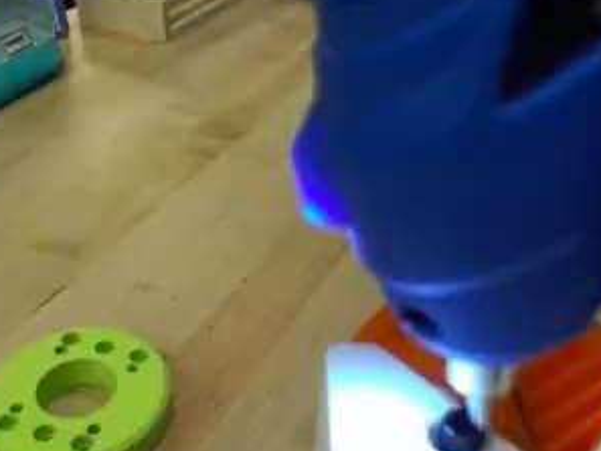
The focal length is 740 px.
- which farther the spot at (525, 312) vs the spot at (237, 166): the spot at (237, 166)
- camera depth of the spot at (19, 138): 59.4 centimetres
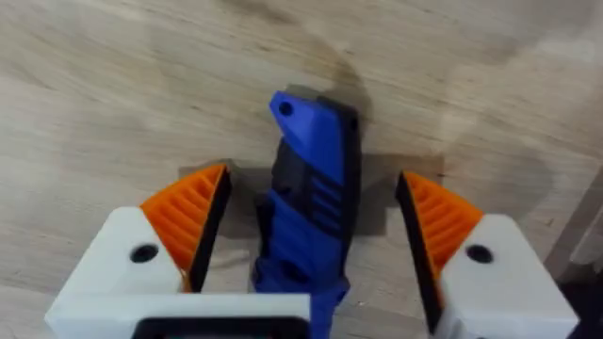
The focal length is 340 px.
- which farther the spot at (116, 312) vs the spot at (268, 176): the spot at (268, 176)
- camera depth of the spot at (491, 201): 21.4 centimetres
